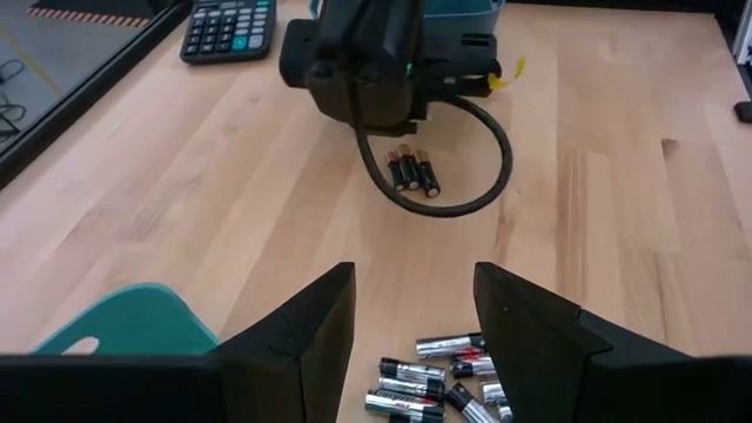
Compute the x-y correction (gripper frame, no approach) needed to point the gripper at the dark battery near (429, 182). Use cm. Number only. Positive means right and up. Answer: 3.4, -3.3
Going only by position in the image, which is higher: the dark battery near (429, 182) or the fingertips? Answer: the dark battery near (429, 182)
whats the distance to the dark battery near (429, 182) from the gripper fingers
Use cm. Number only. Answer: 23.6
